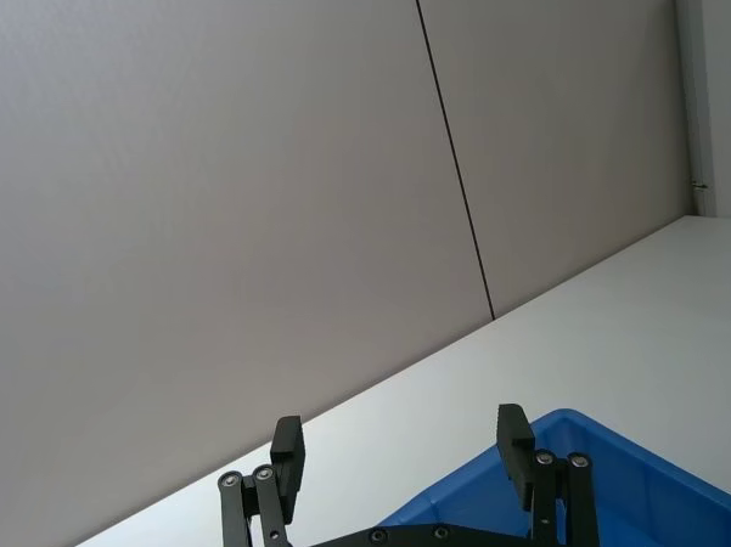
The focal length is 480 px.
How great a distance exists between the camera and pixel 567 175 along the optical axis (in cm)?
66.6

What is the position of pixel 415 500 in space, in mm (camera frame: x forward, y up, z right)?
(299, -141, 31)

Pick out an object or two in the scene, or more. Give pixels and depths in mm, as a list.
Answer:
- box (591, 434): 317 mm

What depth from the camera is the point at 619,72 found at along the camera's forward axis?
667 millimetres

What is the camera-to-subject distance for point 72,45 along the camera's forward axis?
1.328ft

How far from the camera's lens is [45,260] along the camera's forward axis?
1.365ft

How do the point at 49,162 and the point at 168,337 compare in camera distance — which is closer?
the point at 49,162

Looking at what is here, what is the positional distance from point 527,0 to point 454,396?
1.616 feet

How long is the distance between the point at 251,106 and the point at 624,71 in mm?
539

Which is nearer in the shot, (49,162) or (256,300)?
(49,162)

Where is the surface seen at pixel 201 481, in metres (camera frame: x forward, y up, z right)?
(0.494, -0.213, -0.168)

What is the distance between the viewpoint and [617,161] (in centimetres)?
69.8

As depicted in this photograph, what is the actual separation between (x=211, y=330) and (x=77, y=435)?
0.151 m

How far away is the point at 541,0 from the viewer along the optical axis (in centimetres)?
59.5

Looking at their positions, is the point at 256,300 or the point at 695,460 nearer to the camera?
the point at 695,460

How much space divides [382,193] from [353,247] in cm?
7.0

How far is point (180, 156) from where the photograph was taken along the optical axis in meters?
0.454

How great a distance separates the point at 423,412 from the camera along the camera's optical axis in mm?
502
